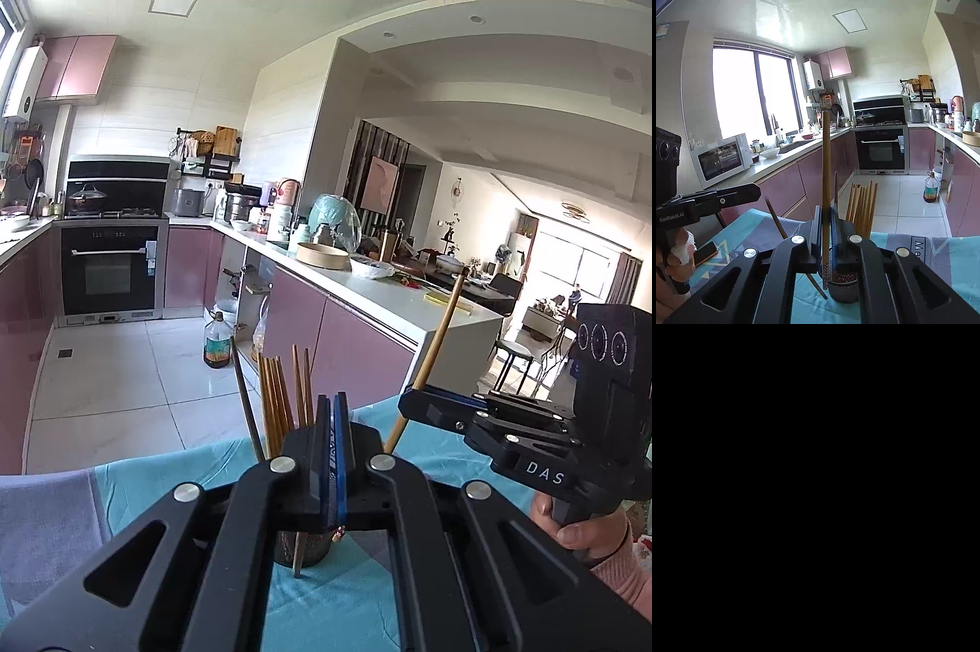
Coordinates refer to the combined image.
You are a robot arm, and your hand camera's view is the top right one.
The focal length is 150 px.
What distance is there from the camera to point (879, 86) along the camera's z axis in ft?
7.61

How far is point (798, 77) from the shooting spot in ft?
7.20

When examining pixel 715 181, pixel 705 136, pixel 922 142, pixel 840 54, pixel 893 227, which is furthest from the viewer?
pixel 840 54

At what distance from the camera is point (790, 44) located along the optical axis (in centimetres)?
176.7

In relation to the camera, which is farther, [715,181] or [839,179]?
[839,179]

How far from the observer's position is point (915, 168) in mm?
1985

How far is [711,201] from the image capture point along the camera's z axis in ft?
0.34

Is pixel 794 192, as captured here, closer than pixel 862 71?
Yes

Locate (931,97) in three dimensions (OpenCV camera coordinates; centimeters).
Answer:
(189.3, -113.8, 188.9)

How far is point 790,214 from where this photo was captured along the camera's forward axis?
1.10 m

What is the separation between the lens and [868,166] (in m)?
2.36

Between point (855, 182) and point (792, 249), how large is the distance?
2.28 meters

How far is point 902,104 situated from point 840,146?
4.374 ft

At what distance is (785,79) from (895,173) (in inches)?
89.88

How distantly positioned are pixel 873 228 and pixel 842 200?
65.8 centimetres

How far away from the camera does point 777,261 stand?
5.8 centimetres

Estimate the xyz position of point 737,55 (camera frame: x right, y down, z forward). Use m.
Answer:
(-0.970, -1.284, 1.319)

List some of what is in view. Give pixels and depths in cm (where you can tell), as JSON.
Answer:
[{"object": "dark holder", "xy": [843, 287], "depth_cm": 16.7}, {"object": "teal tablecloth", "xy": [973, 262]}, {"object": "upright chopstick", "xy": [825, 159]}]
